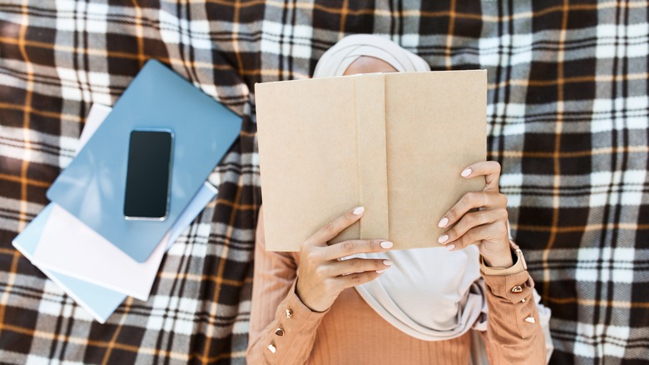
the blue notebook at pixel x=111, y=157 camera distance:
126.1 cm
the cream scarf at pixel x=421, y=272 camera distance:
105.4 cm
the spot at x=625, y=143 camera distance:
120.5 cm
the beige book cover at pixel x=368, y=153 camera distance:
84.6 cm
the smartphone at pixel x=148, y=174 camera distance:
124.6 cm
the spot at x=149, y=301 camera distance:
125.7 cm
